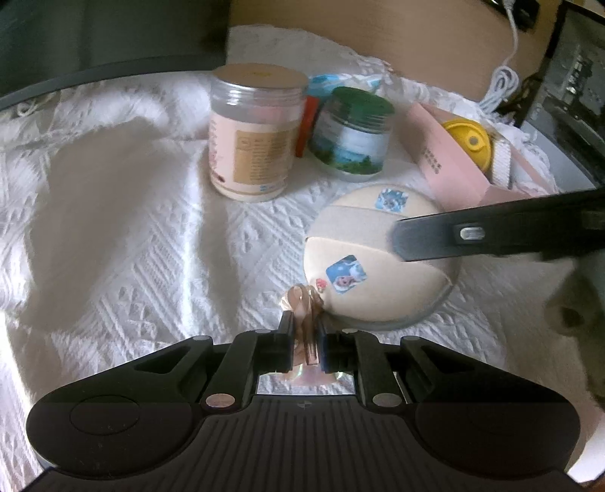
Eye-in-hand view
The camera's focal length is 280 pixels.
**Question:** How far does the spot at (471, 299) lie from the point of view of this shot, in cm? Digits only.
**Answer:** 22

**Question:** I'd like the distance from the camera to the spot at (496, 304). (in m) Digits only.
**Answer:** 0.22

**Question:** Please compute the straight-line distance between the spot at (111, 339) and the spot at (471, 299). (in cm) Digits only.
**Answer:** 27

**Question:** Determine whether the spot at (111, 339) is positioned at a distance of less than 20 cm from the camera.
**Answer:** Yep

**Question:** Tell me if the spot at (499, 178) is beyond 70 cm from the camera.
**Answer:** Nope

